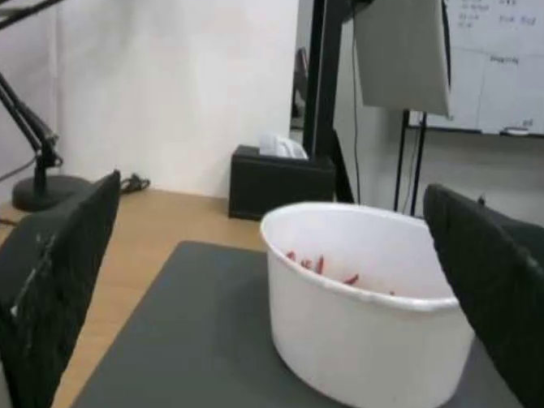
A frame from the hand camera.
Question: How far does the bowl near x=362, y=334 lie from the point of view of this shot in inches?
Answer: ~12.9 inches

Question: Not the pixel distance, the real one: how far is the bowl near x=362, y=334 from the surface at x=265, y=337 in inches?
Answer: ~5.5 inches

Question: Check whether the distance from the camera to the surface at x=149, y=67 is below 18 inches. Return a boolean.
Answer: false

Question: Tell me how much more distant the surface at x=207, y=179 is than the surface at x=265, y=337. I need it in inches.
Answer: ~17.8 inches

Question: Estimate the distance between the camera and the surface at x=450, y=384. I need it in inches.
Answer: ~14.4 inches

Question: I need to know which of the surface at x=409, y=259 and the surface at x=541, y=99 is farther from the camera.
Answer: the surface at x=541, y=99

